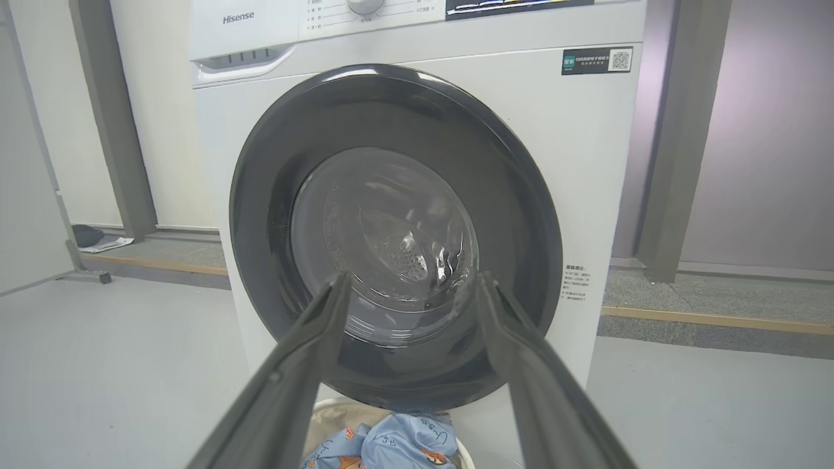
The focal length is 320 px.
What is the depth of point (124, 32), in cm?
151.2
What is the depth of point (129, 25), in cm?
149.0
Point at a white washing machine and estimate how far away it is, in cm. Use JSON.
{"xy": [415, 121], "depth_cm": 37.2}
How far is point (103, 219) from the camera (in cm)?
178.4
